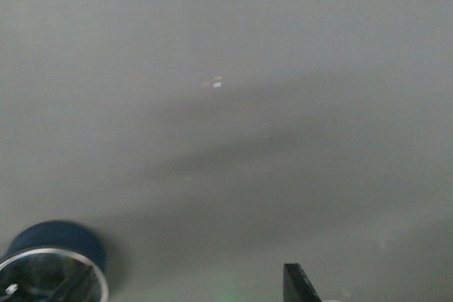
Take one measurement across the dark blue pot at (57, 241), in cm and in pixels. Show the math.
Physical span ≈ 14.0 cm
Opposite edges: (16, 237), (104, 248)
Span in the image = √((104 − 16)² + (248 − 237)²) = 89 px
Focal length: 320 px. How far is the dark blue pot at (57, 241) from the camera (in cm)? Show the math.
Depth = focal length × physical span ÷ span in the image = 320 × 14.0 ÷ 89 = 50.3 cm
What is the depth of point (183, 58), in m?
0.489
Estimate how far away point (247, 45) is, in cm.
50.4
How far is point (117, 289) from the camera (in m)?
0.611
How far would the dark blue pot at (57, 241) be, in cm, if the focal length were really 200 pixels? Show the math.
Depth = focal length × physical span ÷ span in the image = 200 × 14.0 ÷ 89 = 31.5 cm
